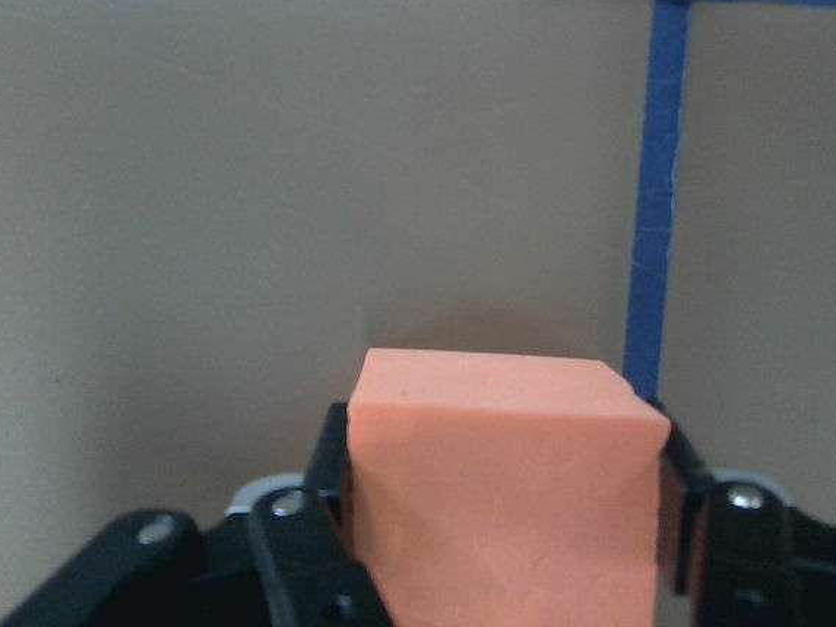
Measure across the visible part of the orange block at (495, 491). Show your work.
Actual span ≈ 5.6 cm
Opposite edges: (353, 486), (657, 497)
Span in the image = √((657 - 353)² + (497 - 486)²) = 304 px
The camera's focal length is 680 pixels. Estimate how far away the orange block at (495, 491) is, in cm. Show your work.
Depth = focal length · actual span / span in the image = 680 · 5.6 / 304 = 12.5 cm
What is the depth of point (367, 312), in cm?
18.2
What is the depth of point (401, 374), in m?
0.152
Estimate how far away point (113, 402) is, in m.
0.184
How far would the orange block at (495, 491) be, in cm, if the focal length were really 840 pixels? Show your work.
Depth = focal length · actual span / span in the image = 840 · 5.6 / 304 = 15.5 cm
